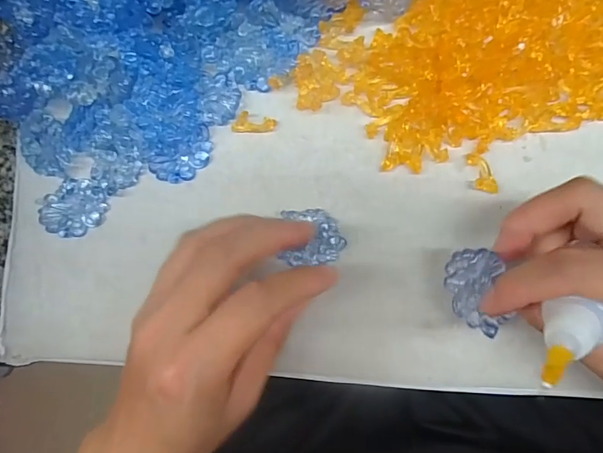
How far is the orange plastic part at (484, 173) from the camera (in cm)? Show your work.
Edge pixels: (477, 154), (487, 192)
Actual size ≈ 2.0 cm
Size in pixels = √((487 − 477)² + (192 − 154)²) = 39 px
Focal length ≈ 420 px
Distance from the camera = focal length × actual size ÷ size in pixels = 420 × 2.0 ÷ 39 = 21.5 cm
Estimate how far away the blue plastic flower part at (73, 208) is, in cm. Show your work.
Edge pixels: (39, 209), (109, 209)
Actual size ≈ 3.9 cm
Size in pixels = 109 − 39 = 70 px
Distance from the camera = focal length × actual size ÷ size in pixels = 420 × 3.9 ÷ 70 = 23.4 cm
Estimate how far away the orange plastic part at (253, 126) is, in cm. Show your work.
Edge pixels: (232, 123), (277, 125)
Actual size ≈ 2.4 cm
Size in pixels = √((277 − 232)² + (125 − 123)²) = 45 px
Distance from the camera = focal length × actual size ÷ size in pixels = 420 × 2.4 ÷ 45 = 22.4 cm
